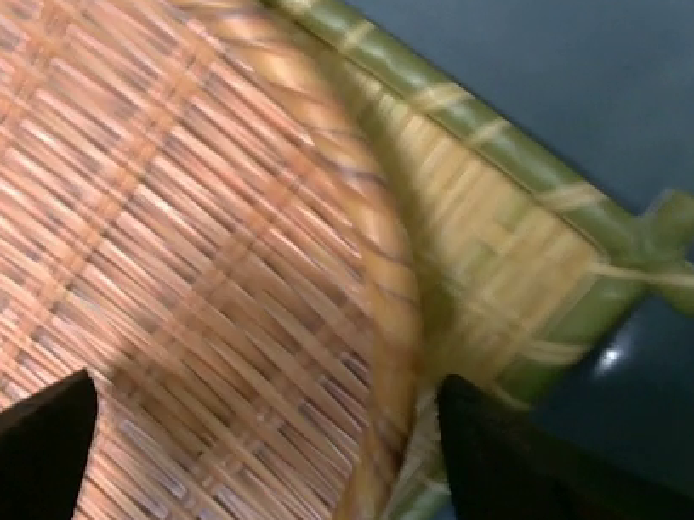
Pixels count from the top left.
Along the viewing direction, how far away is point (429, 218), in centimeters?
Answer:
about 14.3 centimeters
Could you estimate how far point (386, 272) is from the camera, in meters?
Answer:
about 0.141 meters
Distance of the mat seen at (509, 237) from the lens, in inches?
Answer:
about 5.7 inches
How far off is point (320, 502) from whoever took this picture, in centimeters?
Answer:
about 15.6 centimeters
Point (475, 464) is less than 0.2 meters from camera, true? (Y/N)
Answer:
Y
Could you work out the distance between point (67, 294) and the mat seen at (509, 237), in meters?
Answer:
about 0.101 meters
